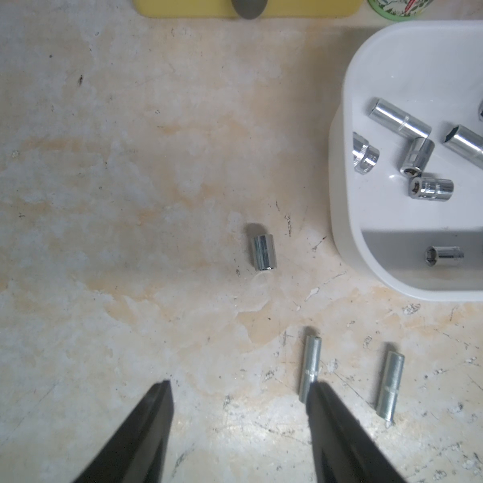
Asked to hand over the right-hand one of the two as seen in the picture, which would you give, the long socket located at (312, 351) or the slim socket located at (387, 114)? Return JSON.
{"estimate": "the slim socket"}
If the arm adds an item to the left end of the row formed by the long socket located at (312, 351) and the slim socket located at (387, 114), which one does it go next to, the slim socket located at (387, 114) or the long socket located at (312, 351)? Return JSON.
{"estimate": "the long socket"}
